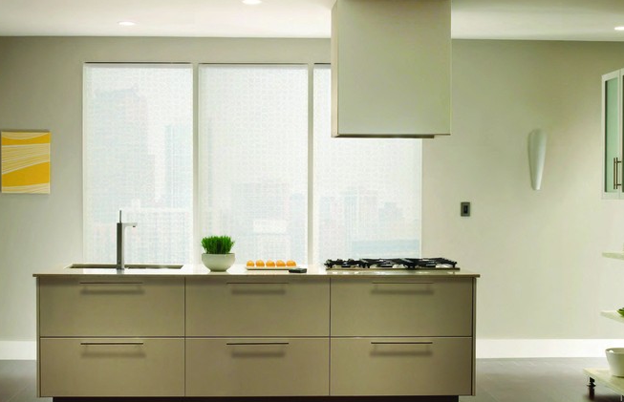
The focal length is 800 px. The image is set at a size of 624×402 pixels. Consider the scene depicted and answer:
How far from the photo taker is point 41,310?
462 cm

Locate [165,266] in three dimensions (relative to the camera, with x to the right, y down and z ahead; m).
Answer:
(-0.93, 0.42, 5.07)

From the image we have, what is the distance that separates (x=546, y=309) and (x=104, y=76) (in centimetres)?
405

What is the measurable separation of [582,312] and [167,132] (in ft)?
12.1

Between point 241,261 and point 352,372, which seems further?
point 241,261

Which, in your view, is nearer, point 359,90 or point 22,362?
point 359,90

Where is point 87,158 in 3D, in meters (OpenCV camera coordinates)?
(-1.80, -0.34, 6.39)

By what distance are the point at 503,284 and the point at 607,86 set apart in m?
1.92

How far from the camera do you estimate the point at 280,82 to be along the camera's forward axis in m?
6.44

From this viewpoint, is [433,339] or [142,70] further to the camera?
[142,70]

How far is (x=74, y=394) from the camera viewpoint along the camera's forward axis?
4613 mm

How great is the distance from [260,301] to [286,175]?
75.5 inches

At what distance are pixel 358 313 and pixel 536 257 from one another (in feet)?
8.05

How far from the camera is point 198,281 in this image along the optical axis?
4675 millimetres

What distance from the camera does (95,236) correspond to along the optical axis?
638cm

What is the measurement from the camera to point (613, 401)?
16.8 ft

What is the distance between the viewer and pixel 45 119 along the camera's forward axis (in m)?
6.36

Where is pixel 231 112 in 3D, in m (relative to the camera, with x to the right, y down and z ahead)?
(-0.64, -0.71, 6.42)

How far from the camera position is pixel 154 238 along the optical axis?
638 centimetres

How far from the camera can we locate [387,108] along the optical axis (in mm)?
5014

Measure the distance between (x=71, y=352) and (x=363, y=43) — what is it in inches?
101
